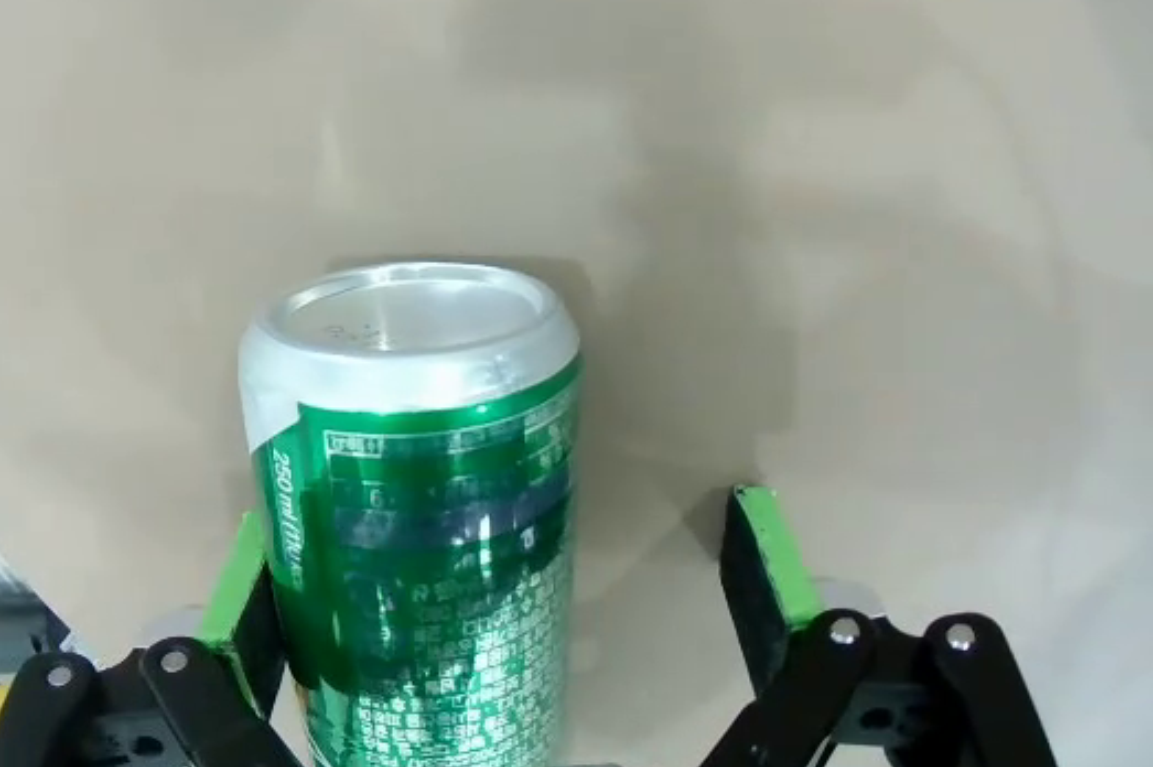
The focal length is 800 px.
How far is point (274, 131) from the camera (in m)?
0.138
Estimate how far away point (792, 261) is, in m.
0.123
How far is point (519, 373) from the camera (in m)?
0.101
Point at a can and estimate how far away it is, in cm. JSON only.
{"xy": [408, 391], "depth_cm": 9.6}
